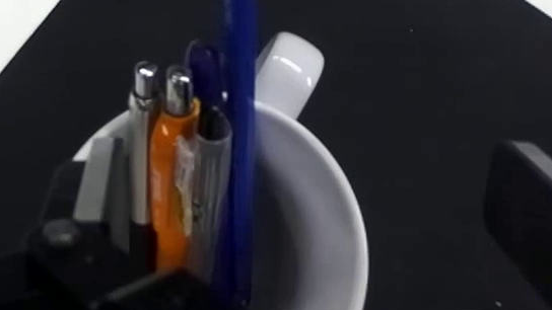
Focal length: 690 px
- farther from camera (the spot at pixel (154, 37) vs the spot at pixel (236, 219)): The spot at pixel (154, 37).
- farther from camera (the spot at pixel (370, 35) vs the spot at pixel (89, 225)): The spot at pixel (370, 35).
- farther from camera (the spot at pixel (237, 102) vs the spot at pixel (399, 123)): The spot at pixel (399, 123).
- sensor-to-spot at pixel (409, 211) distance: 0.31 metres.
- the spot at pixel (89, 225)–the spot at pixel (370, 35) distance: 0.22 metres.
